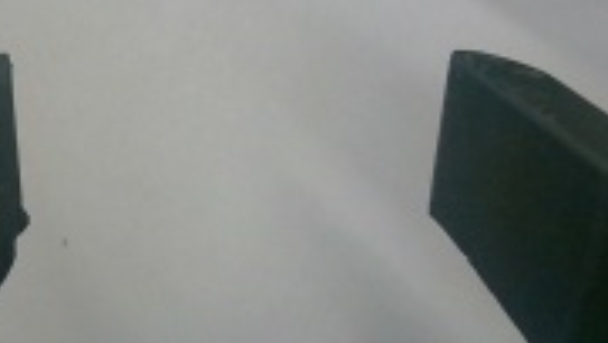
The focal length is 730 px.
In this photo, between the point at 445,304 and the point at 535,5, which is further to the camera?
the point at 535,5

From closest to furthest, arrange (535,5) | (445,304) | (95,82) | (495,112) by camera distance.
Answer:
(495,112), (445,304), (535,5), (95,82)

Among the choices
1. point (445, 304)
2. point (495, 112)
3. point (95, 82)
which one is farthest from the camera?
point (95, 82)

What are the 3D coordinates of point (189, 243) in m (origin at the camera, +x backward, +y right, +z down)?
(-0.186, -0.029, 0.018)

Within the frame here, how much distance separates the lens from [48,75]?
216mm

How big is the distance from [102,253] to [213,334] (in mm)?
38

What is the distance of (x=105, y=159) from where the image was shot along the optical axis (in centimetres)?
20.0

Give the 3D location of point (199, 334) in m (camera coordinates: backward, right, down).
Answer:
(-0.176, -0.025, 0.039)

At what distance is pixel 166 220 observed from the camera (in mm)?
190

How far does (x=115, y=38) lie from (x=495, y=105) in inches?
5.81

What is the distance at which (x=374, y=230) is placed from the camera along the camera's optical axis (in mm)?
177

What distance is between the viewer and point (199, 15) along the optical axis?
212 mm

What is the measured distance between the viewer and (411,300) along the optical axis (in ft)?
0.556

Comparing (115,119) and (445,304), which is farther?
(115,119)

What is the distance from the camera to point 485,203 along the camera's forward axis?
0.328ft

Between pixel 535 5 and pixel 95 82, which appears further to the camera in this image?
pixel 95 82

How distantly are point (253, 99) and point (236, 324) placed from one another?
0.196 feet

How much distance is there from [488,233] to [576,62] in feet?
0.320

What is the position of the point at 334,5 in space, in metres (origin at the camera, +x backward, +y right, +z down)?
(-0.203, 0.008, -0.046)

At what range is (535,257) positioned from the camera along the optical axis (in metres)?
0.090

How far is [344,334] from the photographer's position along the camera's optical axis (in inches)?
6.68

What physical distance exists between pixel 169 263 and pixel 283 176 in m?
0.036
